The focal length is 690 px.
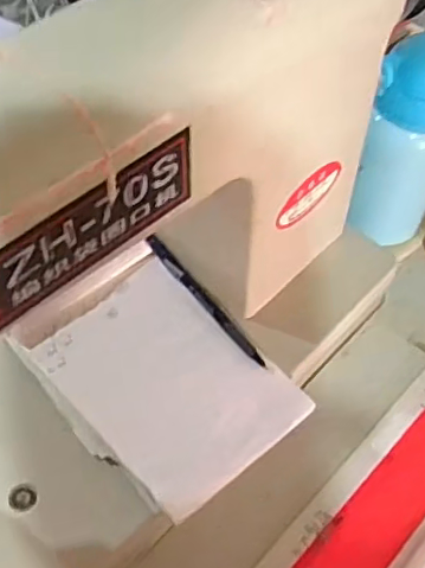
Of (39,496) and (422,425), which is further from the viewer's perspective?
(422,425)

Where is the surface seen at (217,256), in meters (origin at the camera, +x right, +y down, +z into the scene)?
(0.004, -0.019, 0.518)

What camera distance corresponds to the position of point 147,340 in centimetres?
49.2

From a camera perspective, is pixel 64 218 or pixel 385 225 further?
pixel 385 225

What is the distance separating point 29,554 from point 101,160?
0.809 feet

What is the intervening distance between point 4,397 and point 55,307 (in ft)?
0.245

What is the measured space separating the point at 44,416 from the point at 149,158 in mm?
219

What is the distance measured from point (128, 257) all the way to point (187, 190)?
17.8 centimetres

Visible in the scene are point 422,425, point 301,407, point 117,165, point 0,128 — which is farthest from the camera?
point 422,425

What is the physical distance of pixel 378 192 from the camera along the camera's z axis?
0.584 meters

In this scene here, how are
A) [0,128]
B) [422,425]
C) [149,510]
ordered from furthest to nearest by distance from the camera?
[422,425]
[149,510]
[0,128]

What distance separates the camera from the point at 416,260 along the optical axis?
622 millimetres

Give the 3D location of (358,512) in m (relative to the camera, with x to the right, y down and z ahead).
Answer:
(0.102, 0.160, 0.468)

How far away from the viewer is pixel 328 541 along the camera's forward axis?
457 mm

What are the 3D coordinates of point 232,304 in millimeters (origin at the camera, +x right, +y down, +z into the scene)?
(15, 16, 514)

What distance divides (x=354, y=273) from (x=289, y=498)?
0.183 m

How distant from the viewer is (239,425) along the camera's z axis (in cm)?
45.9

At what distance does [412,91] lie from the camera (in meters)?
0.516

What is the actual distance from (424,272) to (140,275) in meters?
0.261

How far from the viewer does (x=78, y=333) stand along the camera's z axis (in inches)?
19.34

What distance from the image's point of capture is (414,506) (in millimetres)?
470

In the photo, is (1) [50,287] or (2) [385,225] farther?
(2) [385,225]

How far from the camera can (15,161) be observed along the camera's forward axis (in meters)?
0.274
